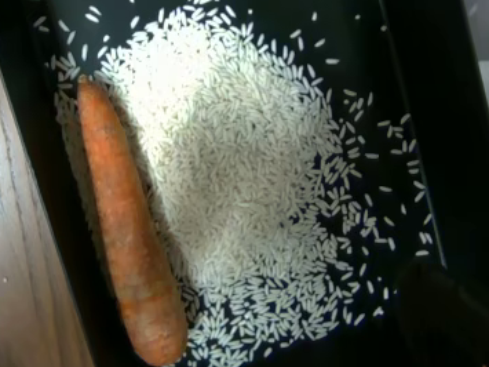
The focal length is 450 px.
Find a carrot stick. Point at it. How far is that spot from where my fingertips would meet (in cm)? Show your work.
Where the fingertips would meet: at (180, 285), depth ≈ 9.5 cm
Carrot stick: at (145, 284), depth ≈ 18.8 cm
Forward = object depth − fingertip depth = 18.8 − 9.5 = 9.3 cm
Right of the fingertips ≈ -1.6 cm
Down from the fingertips ≈ 3.3 cm
Straight-line distance = √(forward² + right² + down²) = √(9.3² + (-1.6)² + 3.3²) = 10.0 cm
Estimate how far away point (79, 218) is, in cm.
20.1
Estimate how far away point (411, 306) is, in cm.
8.8
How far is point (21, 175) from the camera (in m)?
0.20
